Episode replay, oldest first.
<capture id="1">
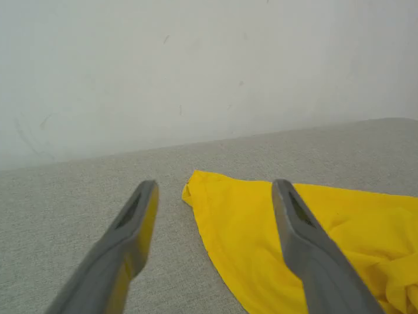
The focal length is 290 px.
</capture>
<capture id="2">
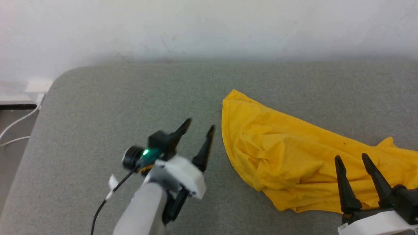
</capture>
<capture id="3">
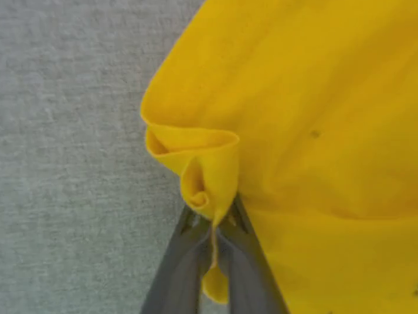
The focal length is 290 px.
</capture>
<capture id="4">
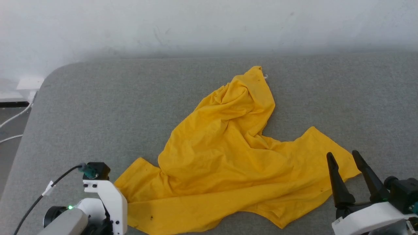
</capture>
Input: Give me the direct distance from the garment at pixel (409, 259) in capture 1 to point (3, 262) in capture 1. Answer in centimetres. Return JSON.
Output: {"answer_cm": 31.6}
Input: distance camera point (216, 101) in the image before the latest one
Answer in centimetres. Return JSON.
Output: {"answer_cm": 8.8}
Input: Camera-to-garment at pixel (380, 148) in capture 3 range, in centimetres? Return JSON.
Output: {"answer_cm": 9.6}
